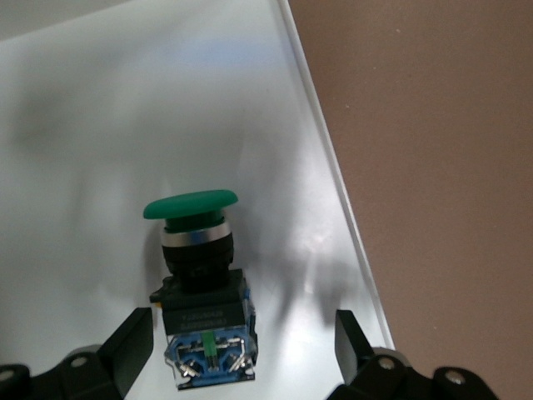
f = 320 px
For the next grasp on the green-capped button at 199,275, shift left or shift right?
Left.
